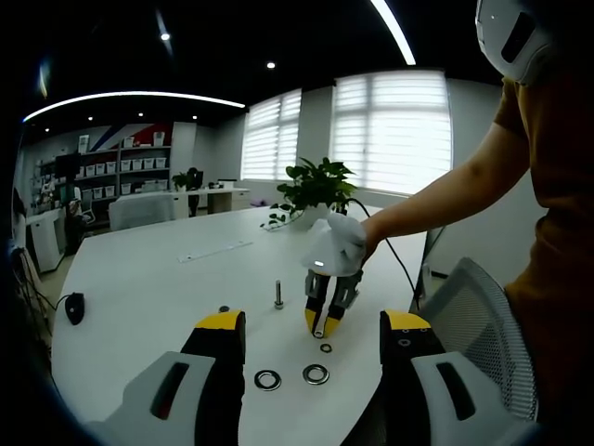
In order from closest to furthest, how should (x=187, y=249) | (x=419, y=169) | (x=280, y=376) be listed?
(x=280, y=376), (x=187, y=249), (x=419, y=169)

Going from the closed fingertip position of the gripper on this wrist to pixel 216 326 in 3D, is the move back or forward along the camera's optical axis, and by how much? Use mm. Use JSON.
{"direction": "back", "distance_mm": 28}

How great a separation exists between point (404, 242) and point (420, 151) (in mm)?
1726

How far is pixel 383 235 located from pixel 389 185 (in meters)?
2.269

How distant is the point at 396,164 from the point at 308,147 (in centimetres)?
139.5

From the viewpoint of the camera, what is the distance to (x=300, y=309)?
36.2 cm

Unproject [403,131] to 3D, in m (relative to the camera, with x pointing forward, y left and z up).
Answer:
(2.027, -1.213, 1.197)

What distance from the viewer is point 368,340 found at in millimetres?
280

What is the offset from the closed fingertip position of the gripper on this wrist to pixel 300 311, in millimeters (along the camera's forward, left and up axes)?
(240, 15, -104)

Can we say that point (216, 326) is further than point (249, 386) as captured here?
No

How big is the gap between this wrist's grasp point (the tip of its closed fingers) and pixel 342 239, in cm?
11.8

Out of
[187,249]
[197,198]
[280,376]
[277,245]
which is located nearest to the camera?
[280,376]

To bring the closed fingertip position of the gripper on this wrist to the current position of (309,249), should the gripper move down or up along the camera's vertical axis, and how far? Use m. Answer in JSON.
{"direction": "up", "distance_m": 0.032}

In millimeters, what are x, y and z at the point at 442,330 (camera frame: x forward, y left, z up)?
(252, -242, -182)

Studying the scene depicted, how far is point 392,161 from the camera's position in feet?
7.218

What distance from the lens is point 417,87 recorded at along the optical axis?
1.747 meters

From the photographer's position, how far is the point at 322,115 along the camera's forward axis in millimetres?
2659

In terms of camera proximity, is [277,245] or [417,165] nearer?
[277,245]

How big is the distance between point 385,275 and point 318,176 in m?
0.656

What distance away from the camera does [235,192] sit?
125.31 inches

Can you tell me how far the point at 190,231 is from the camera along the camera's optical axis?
78.4 cm

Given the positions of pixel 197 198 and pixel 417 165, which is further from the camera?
pixel 197 198

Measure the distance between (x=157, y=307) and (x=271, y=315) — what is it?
240mm

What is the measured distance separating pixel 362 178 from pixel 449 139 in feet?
4.250

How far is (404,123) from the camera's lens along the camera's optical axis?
6.534 feet

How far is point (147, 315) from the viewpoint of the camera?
0.256 meters

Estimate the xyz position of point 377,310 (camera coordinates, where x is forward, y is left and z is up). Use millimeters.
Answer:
(363, -148, -172)
